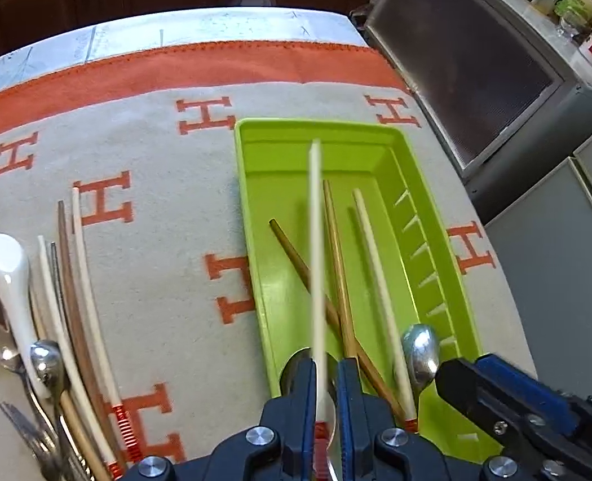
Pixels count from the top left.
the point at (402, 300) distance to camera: 222mm
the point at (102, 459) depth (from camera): 138mm
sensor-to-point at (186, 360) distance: 181mm
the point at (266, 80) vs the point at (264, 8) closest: the point at (266, 80)
